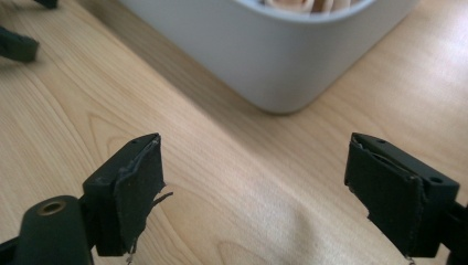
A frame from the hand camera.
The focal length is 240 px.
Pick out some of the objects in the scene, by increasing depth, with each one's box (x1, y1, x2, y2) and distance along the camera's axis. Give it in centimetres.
1. black plastic part: [14, 195, 93, 265]; 6.2 cm
2. black plastic part: [82, 134, 166, 256]; 7.4 cm
3. black plastic part: [344, 134, 459, 257]; 7.9 cm
4. light wooden object: [0, 0, 468, 264]; 14.5 cm

